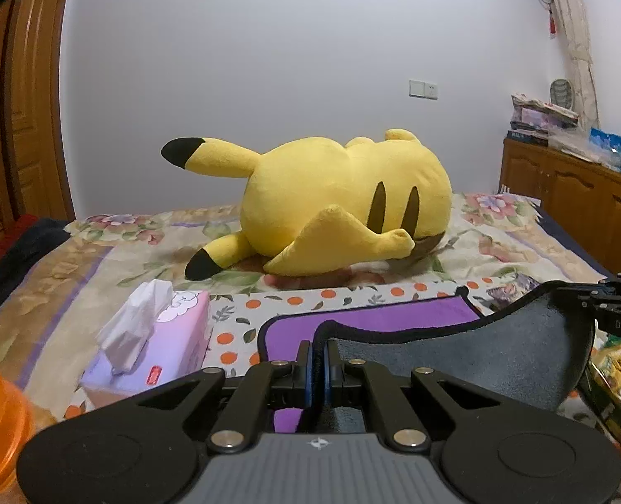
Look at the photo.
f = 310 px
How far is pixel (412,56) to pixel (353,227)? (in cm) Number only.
146.1
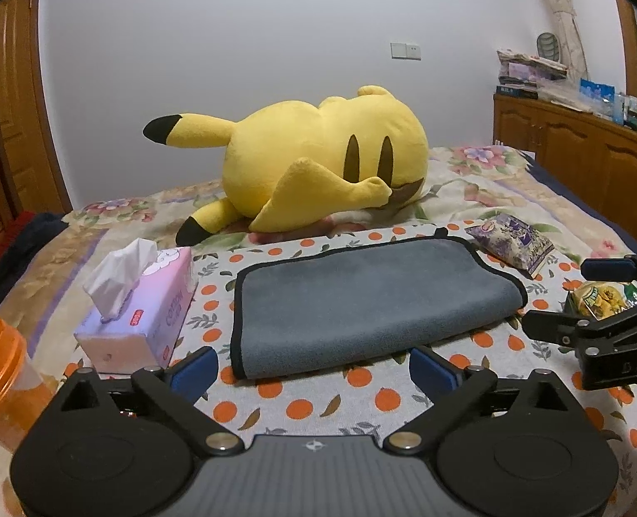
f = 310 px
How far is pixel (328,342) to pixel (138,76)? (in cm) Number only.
165.5
